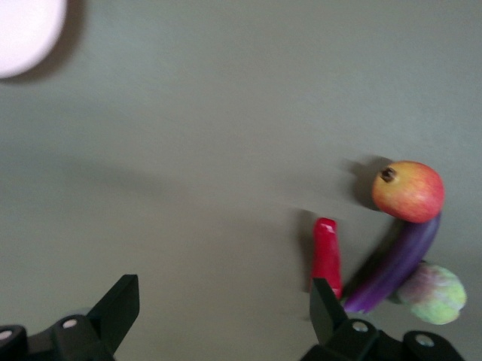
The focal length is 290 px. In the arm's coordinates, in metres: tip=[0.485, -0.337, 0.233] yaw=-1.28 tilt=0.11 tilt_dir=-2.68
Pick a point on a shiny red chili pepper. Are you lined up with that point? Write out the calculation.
Shiny red chili pepper: at (327, 251)
Where the gripper would land: (232, 195)
Gap right in the image ≈ 0.118 m
Gap up in the image ≈ -0.065 m
Image right, in the arm's axes = (cos(yaw), sin(yaw)) = (cos(-1.28), sin(-1.28)) = (0.287, -0.958)
Image up, in the arm's axes = (-sin(yaw), cos(yaw)) = (0.958, 0.287)
Move = gap right × image right + gap up × image up = 0.118 × (0.287, -0.958) + (-0.065) × (0.958, 0.287) = (-0.028, -0.132) m
Target = tip + move = (0.485, -0.337) + (-0.028, -0.132) = (0.457, -0.469) m
Distance to move = √((-0.028)² + (-0.132)²) = 0.135 m
Lined up (within 0.02 m)? 0.135 ≥ 0.02, so no
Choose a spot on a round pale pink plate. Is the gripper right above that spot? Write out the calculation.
Round pale pink plate: at (31, 22)
Where the gripper would land: (232, 195)
Gap right in the image ≈ -0.227 m
Gap up in the image ≈ 0.213 m
Image right, in the arm's axes = (cos(yaw), sin(yaw)) = (cos(-1.28), sin(-1.28)) = (0.287, -0.958)
Image up, in the arm's axes = (-sin(yaw), cos(yaw)) = (0.958, 0.287)
Move = gap right × image right + gap up × image up = -0.227 × (0.287, -0.958) + 0.213 × (0.958, 0.287) = (0.139, 0.279) m
Target = tip + move = (0.485, -0.337) + (0.139, 0.279) = (0.624, -0.058) m
Distance to move = √(0.139² + 0.279²) = 0.312 m
Lined up (within 0.02 m)? 0.312 ≥ 0.02, so no
